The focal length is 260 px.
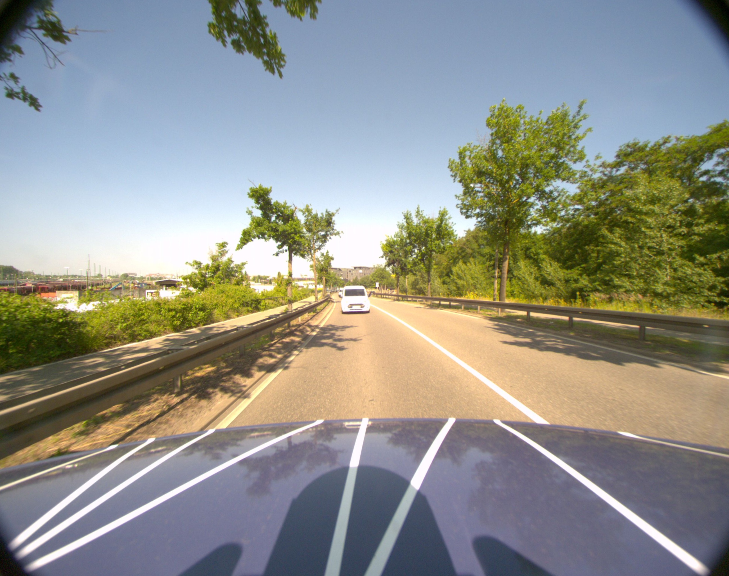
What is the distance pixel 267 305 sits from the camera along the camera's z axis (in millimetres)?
18637

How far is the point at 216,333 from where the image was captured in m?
9.36

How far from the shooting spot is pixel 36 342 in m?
4.83

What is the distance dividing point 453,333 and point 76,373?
968cm

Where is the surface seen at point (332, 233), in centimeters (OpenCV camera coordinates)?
(-325, -566, 2509)

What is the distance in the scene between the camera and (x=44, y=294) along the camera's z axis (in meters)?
76.1

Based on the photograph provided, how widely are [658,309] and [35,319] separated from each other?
22261mm

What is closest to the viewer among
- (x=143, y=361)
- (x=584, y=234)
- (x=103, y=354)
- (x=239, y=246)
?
(x=143, y=361)

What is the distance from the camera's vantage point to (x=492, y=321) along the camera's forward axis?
37.5 feet

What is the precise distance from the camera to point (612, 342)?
683 centimetres

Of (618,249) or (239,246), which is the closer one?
(239,246)

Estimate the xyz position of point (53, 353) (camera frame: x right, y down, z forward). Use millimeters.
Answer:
(-6472, 1300, 5301)

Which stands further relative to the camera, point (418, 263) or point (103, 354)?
point (418, 263)

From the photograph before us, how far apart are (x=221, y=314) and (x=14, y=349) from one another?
722 cm

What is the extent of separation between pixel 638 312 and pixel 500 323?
21.9 ft

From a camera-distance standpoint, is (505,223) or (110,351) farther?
(505,223)

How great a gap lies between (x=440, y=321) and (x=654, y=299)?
11331 millimetres

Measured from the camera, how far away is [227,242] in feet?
60.7

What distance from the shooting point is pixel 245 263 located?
19.8m

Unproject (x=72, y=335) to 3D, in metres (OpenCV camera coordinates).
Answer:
(-6.39, 0.97, 5.58)

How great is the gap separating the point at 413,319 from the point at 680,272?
13.7m

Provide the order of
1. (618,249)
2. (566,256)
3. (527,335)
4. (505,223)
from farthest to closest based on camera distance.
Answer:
1. (566,256)
2. (618,249)
3. (505,223)
4. (527,335)

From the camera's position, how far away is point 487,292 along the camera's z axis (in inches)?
1154
